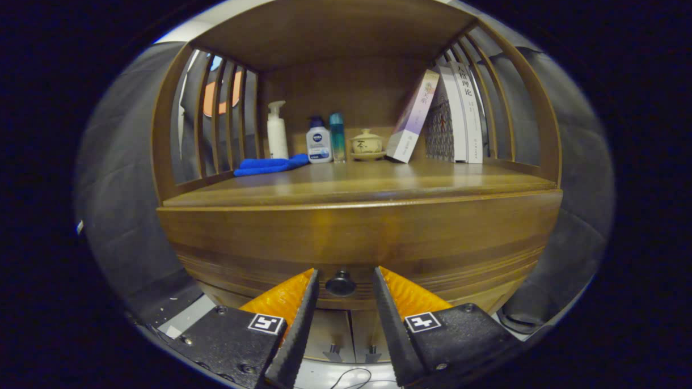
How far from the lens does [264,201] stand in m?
0.145

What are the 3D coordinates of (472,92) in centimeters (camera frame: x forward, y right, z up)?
(23.6, 25.4, 23.9)

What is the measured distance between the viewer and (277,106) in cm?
38.0

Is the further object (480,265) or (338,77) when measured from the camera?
(338,77)

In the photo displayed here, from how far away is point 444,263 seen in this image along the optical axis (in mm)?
140

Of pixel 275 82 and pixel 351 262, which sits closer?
pixel 351 262

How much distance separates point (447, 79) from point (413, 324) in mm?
412

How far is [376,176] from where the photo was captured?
20.5cm

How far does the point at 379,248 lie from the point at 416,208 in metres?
0.046

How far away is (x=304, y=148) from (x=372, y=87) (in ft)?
0.893

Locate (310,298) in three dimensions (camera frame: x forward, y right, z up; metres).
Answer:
(0.097, -0.023, -0.076)

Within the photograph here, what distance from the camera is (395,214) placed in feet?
0.428

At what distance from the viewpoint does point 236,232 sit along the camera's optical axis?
14.6 cm

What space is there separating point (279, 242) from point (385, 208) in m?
0.093

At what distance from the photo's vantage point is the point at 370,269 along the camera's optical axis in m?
0.145

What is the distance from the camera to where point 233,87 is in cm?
30.1

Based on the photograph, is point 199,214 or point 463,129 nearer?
point 199,214
